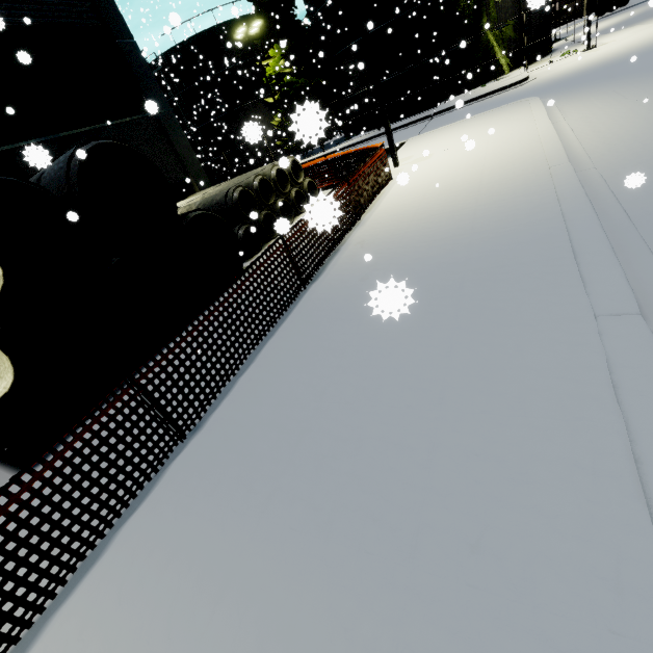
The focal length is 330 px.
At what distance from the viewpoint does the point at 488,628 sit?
1.75 meters

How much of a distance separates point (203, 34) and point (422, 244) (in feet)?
120

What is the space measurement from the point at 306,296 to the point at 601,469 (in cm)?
455

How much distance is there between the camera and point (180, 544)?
282cm

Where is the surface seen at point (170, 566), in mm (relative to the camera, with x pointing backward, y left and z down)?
(-2699, 1274, 1951)

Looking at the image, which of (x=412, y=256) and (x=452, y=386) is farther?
(x=412, y=256)

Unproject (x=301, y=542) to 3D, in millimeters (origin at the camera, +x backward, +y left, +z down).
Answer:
(-2473, 190, 1607)

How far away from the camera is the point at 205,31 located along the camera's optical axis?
29734 mm

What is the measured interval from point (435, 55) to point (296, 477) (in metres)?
30.3

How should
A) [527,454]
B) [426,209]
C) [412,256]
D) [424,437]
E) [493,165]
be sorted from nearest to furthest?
[527,454] → [424,437] → [412,256] → [426,209] → [493,165]

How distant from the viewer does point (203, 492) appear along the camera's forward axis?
318 centimetres

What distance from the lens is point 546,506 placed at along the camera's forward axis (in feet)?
6.87

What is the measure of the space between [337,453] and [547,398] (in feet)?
5.89

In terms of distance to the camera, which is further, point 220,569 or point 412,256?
point 412,256

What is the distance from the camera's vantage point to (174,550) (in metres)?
2.79

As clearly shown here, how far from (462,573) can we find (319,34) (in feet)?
120

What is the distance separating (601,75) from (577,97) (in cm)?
318

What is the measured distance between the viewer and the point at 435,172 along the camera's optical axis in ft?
31.5

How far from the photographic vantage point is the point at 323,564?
89.8 inches

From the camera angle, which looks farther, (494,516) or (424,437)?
(424,437)

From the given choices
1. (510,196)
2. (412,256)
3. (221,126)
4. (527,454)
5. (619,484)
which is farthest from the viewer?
(221,126)

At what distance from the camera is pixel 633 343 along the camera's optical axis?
9.05ft

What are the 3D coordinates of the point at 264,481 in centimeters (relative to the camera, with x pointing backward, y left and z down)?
(-303, 56, 142)
